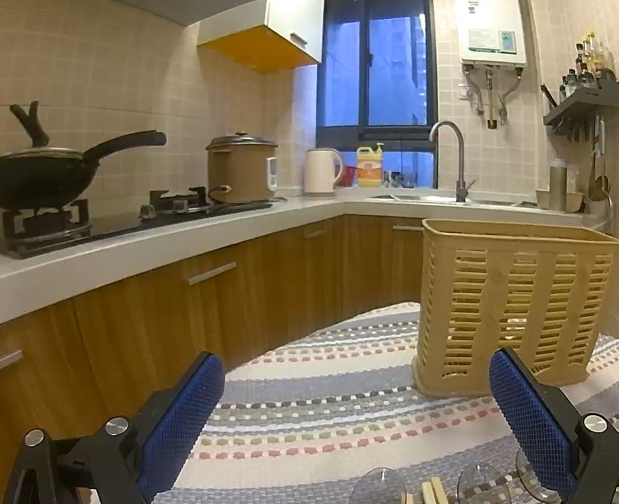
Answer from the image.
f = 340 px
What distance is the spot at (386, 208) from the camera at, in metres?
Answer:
1.212
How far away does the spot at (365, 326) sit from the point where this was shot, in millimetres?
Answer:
404
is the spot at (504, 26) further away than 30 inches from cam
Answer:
yes
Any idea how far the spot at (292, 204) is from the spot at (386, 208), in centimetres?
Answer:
35.0
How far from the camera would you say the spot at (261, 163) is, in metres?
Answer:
1.175
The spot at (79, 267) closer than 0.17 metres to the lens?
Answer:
no
